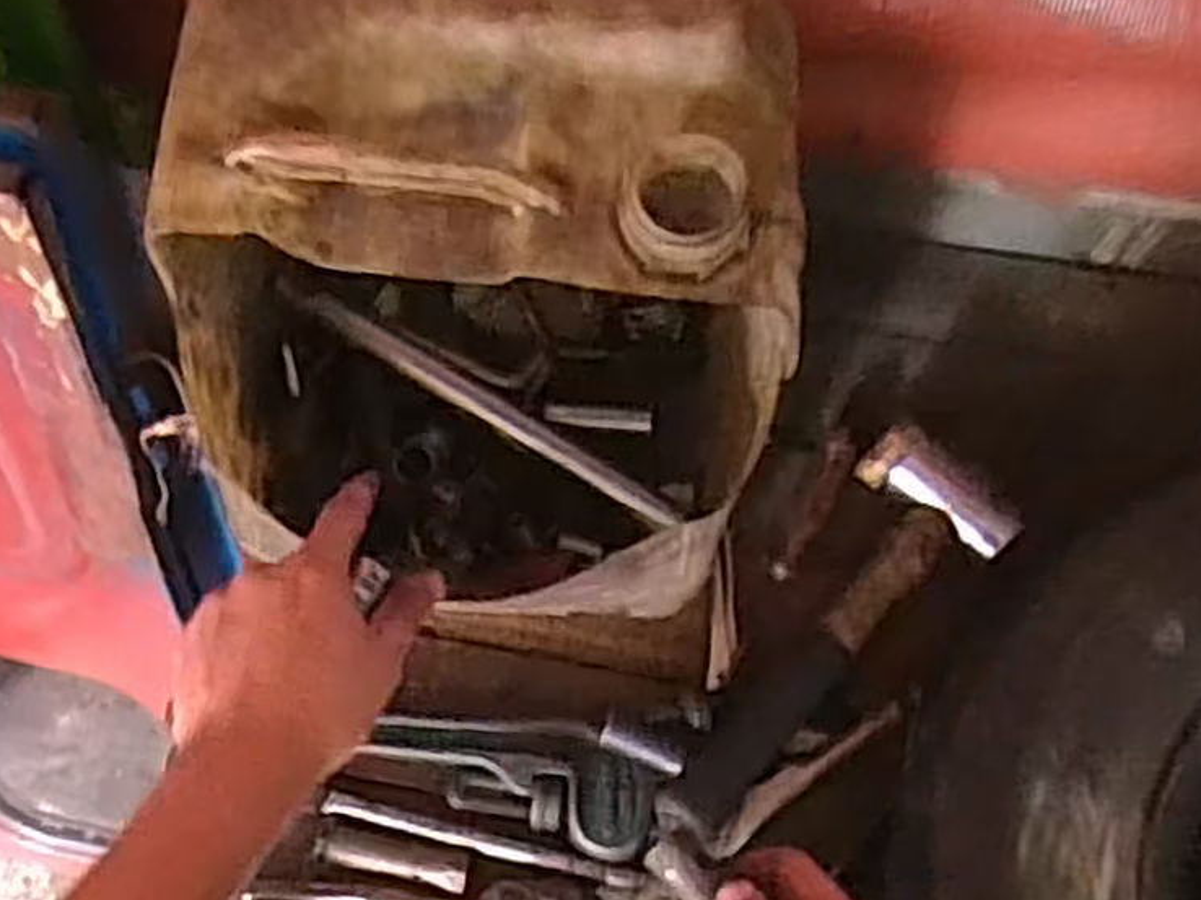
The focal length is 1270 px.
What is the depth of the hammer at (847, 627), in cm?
74.8
